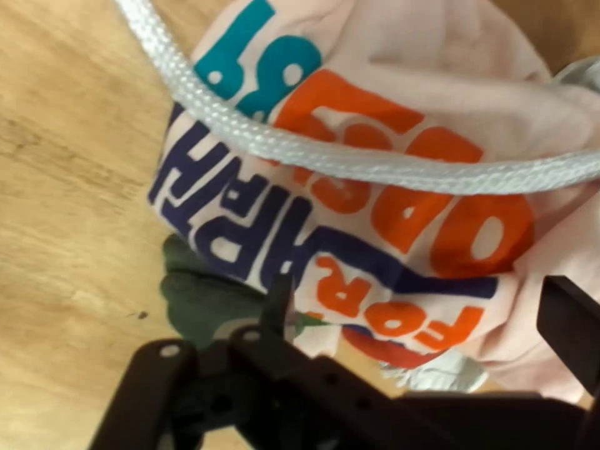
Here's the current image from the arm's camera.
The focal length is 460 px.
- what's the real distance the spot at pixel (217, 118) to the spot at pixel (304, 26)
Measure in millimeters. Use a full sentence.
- Between the spot at pixel (217, 118) and the spot at pixel (304, 26), the distance is 55 mm.
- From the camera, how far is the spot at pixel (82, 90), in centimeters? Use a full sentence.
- From where the picture was taken, the spot at pixel (82, 90) is about 23.3 cm away.
